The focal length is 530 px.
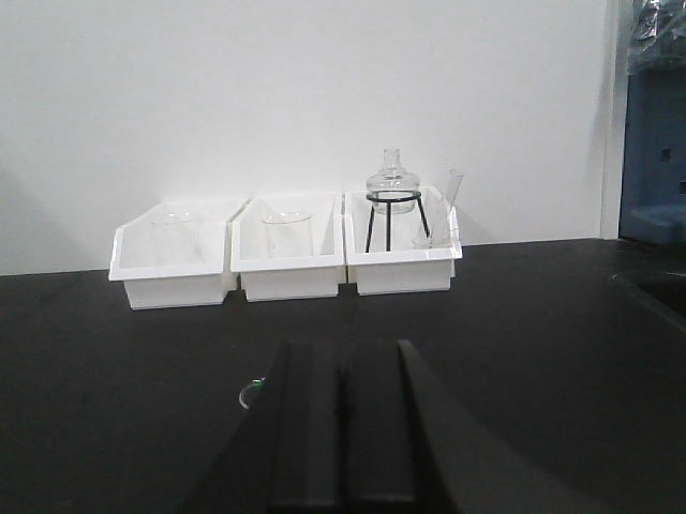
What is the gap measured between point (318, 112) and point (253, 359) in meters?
0.455

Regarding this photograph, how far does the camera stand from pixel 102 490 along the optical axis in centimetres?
39.4

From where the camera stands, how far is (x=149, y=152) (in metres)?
0.891

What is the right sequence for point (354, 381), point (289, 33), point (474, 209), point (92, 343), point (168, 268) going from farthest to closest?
1. point (474, 209)
2. point (289, 33)
3. point (168, 268)
4. point (92, 343)
5. point (354, 381)

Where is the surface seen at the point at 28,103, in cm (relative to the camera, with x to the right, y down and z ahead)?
(-50.9, -22.2, 87.0)

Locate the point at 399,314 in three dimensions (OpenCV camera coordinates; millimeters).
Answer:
(72, 94, 663)

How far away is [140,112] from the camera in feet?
2.864

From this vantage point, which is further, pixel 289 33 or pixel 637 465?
pixel 289 33

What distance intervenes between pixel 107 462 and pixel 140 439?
0.032 meters

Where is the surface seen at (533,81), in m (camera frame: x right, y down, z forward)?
(0.308, -0.255, 0.859)

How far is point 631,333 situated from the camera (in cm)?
57.7

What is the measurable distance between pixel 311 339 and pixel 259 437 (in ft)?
1.746

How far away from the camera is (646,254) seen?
0.817 meters

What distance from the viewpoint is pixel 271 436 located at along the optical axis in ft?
0.275

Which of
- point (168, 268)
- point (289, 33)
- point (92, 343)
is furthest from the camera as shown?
point (289, 33)

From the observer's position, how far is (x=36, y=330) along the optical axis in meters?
0.696

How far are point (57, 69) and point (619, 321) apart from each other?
2.909 ft

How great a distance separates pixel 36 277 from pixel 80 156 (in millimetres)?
225

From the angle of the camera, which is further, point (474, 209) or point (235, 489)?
point (474, 209)

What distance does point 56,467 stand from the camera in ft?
1.391

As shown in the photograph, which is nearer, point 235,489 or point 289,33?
point 235,489

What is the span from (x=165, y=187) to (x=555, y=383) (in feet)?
2.248

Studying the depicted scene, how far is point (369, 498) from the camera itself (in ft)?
0.235
